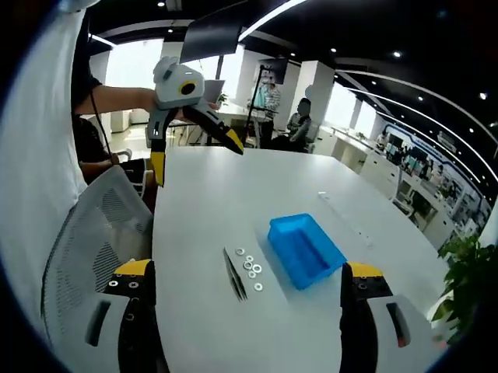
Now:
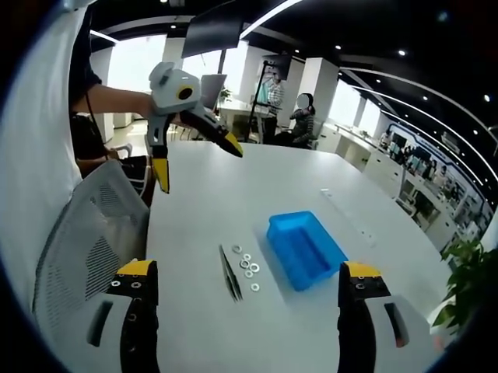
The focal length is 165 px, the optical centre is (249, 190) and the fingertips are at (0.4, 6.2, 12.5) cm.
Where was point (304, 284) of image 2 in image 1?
[305, 283]
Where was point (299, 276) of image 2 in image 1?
[300, 275]
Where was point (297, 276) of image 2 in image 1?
[298, 275]
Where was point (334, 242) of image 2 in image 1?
[333, 243]
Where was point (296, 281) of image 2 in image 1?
[297, 281]
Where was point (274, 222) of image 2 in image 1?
[274, 225]
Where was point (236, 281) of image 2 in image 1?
[241, 282]
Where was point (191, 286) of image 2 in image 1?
[197, 287]
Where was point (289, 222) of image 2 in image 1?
[288, 224]
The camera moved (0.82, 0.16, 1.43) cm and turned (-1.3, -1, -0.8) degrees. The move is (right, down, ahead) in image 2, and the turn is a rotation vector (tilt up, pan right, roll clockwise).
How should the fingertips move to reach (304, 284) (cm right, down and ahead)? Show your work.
In image 1: (305, 283)
Lens distortion: too large to triangulate
Depth ~ 23.8 cm
Right of the camera ~ 9.4 cm
Down from the camera ~ 16.3 cm
Offset = (right, down, depth) - fingertips = (9.4, 16.3, 23.8) - (0.4, 6.2, 12.5) = (9.0, 10.1, 11.3) cm
Between the fingers? no
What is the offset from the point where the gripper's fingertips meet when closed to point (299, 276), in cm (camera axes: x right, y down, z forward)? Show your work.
In image 1: (300, 275)
Lens distortion: too large to triangulate
Depth ~ 25.3 cm
Right of the camera ~ 8.7 cm
Down from the camera ~ 15.2 cm
Offset = (right, down, depth) - fingertips = (8.7, 15.2, 25.3) - (0.4, 6.2, 12.5) = (8.3, 9.0, 12.8) cm
Between the fingers? no
